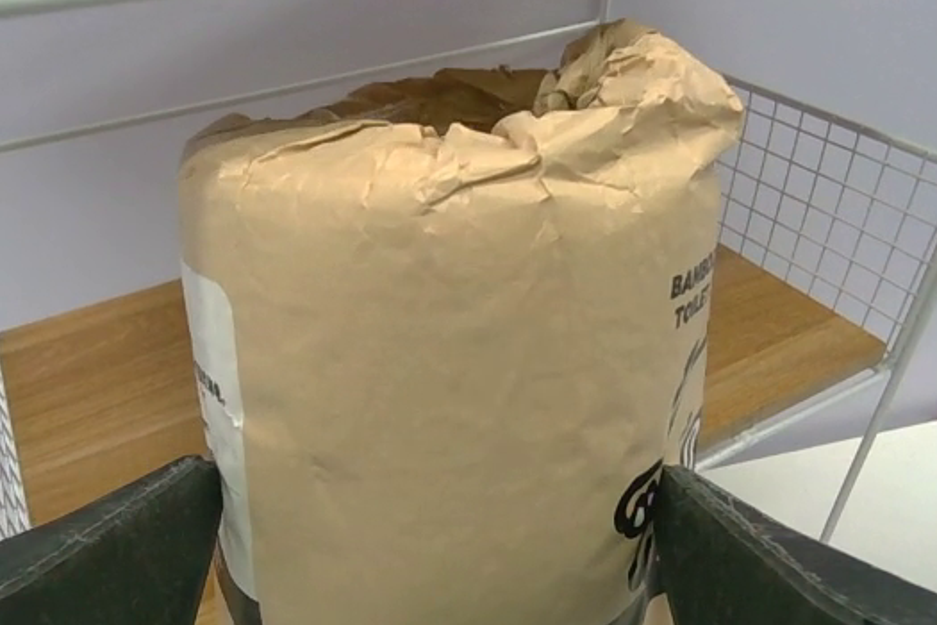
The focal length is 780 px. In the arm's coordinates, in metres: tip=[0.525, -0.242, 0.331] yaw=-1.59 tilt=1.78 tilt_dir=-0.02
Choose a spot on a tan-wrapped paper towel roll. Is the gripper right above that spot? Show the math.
Tan-wrapped paper towel roll: at (450, 234)
Spot straight below the gripper: (433, 479)
Error right in the picture ~ 0.003 m
Error up in the picture ~ -0.016 m (as if seen from straight overhead; perspective puts the point's pixel above the landing spot)
Picture right, in the arm's axes = (cos(yaw), sin(yaw)) = (cos(-1.59), sin(-1.59)) = (-0.019, -1.000)
Picture up, in the arm's axes = (-sin(yaw), cos(yaw)) = (1.000, -0.019)
Move = error right * picture right + error up * picture up = 0.003 * (-0.019, -1.000) + (-0.016) * (1.000, -0.019) = (-0.016, -0.003) m
New position = tip + move = (0.525, -0.242) + (-0.016, -0.003) = (0.509, -0.245) m
Distance to move = sqrt((-0.016)**2 + (-0.003)**2) = 0.016 m
Lined up (within 0.02 m)? 0.016 < 0.02, so yes
